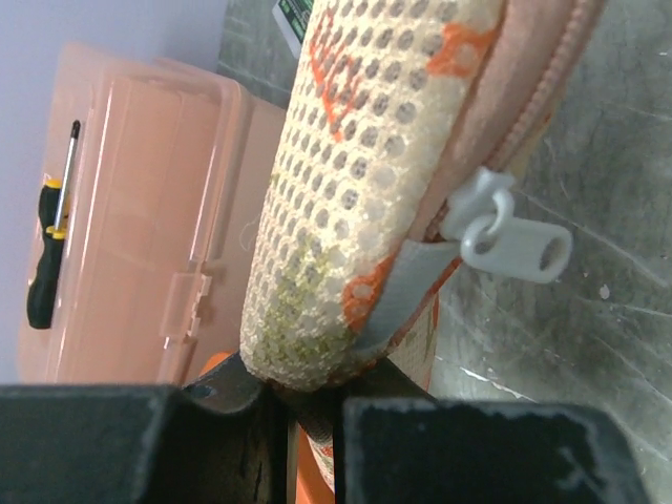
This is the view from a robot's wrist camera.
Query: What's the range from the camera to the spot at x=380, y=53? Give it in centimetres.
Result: 6.5 cm
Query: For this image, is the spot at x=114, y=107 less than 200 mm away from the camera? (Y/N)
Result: N
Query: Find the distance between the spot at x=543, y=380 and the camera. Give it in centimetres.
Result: 30.1 cm
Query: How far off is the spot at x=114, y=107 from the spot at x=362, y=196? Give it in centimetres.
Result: 35.2 cm
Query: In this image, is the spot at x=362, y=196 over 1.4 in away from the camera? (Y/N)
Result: Y
